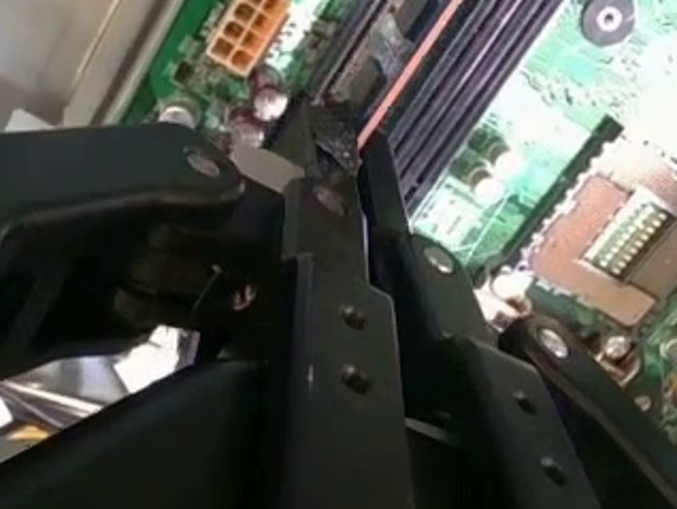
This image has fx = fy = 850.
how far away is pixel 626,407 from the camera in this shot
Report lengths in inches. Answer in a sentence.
Relative to the camera, pixel 626,407 sits at a depth of 4.5 inches.
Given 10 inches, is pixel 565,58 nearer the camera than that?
yes
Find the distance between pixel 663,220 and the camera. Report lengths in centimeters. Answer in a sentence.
Seen from the camera, pixel 663,220 lies at a depth of 20.6 centimeters.
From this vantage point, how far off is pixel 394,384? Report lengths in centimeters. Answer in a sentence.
In camera coordinates, pixel 394,384 has a depth of 8.8 centimeters.
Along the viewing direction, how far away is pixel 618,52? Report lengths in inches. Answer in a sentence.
The camera sees pixel 618,52 at a depth of 7.3 inches.
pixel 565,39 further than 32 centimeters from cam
no
